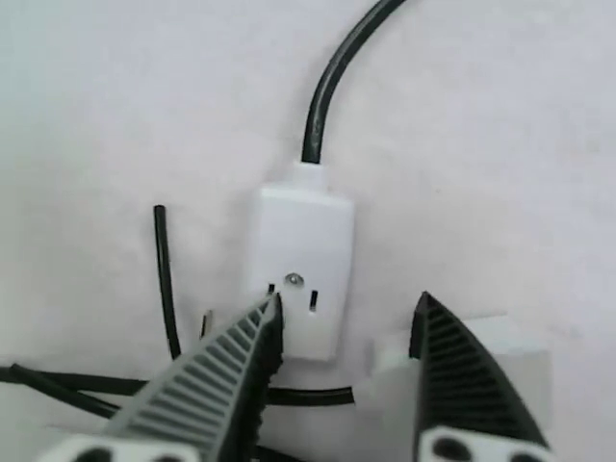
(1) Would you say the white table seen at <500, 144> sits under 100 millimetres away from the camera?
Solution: No
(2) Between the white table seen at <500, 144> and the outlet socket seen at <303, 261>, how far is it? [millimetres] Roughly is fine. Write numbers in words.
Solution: Sixty-seven millimetres
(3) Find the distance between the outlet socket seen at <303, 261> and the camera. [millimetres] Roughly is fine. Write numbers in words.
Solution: One hundred thirty-two millimetres
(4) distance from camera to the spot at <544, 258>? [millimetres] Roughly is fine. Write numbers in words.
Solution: One hundred thirty-five millimetres
